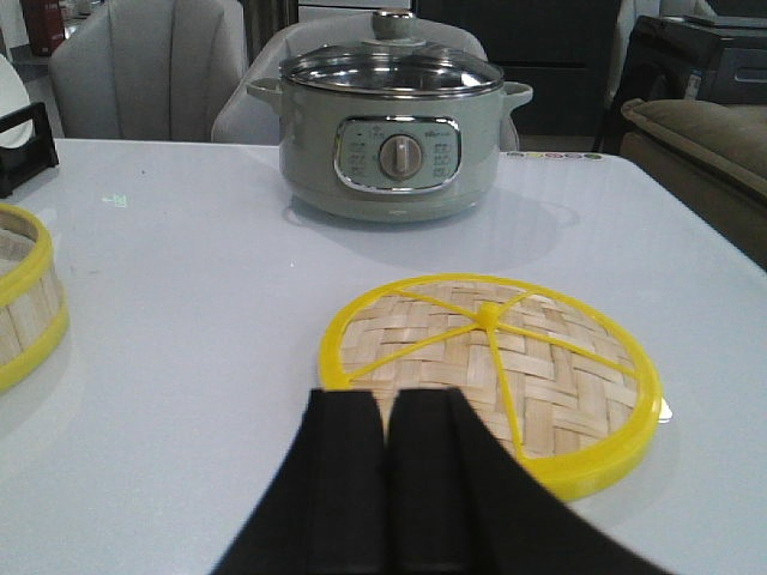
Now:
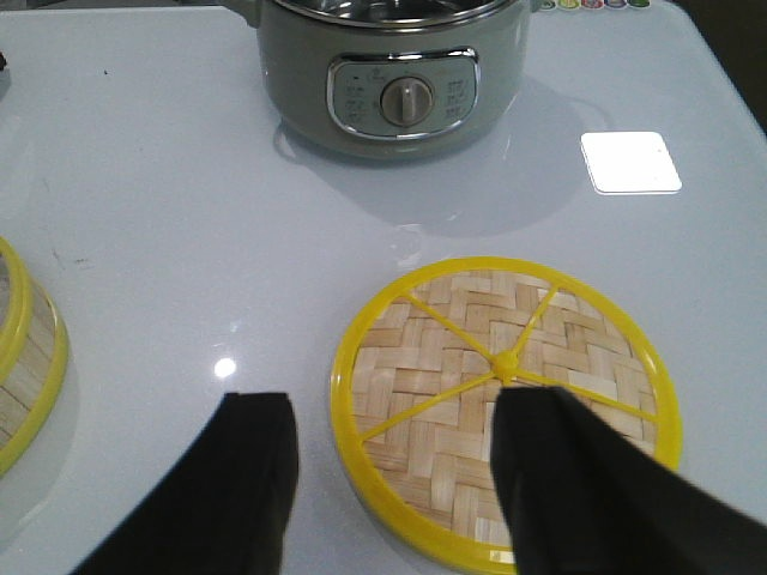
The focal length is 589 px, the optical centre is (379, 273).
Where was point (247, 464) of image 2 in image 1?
on the gripper
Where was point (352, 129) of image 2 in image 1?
[354, 183]
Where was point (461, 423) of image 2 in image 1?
[447, 359]
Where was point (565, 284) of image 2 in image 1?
[542, 291]
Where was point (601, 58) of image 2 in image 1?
[565, 183]
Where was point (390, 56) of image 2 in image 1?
[387, 118]
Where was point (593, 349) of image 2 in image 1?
[571, 324]
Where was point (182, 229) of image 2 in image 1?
[193, 258]
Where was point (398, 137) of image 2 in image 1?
[393, 190]
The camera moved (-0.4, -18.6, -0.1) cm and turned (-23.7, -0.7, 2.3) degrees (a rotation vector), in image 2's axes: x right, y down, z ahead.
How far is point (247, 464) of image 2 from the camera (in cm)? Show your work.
Match in image 1: it moves with the camera, so can't triangulate
Depth by eye ≈ 8.6 cm
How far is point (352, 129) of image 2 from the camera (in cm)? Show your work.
Match in image 1: (354, 183)
Lens distortion: small
Without the rotation = (354, 183) rotated by (23.7, 0.7, -2.3) degrees = (348, -99)
Disparity in y = -99 − 129 = -228 px
Pixels from centre = -99 − 273 = -372 px
Depth = (focal length × move down − pixels from centre × move ahead) / disparity = (589 × (-18.6) − (-372) × (-0.1)) / (-228) = (-10955.4 − 37.2) / (-228) = -10992.6 / (-228) = 48.2 cm
